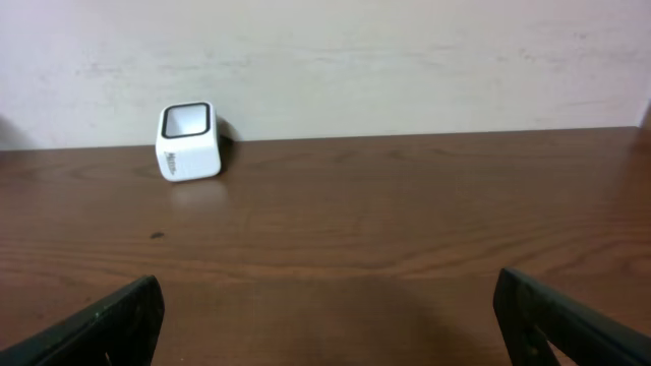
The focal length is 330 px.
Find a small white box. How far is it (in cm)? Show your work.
Position in the image: (188, 136)
Edges: (156, 145), (217, 137)
Apparent span = √((217 − 156)² + (145 − 137)²) = 62 px
True span ≈ 8.7 cm
Depth = focal length × true span / apparent span = 330 × 8.7 / 62 = 46.3 cm
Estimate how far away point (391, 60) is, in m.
0.532
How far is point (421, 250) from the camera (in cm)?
34.4
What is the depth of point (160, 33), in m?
0.521
